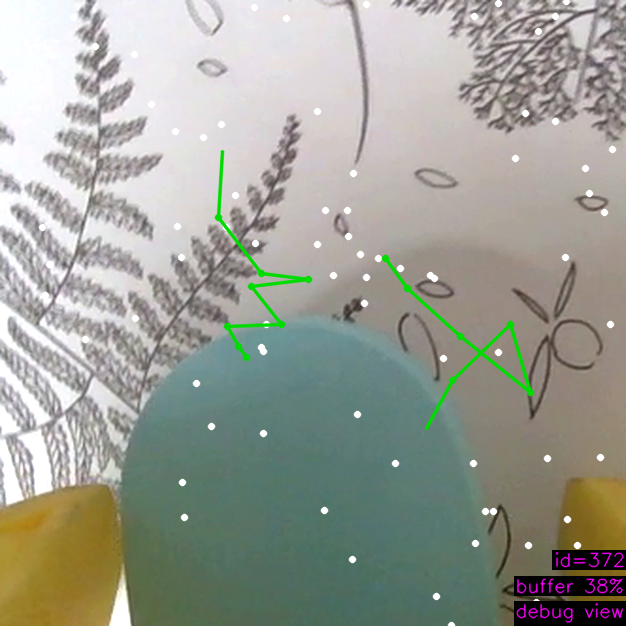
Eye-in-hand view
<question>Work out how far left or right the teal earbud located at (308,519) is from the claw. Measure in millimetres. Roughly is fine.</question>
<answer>Left by 4 mm</answer>
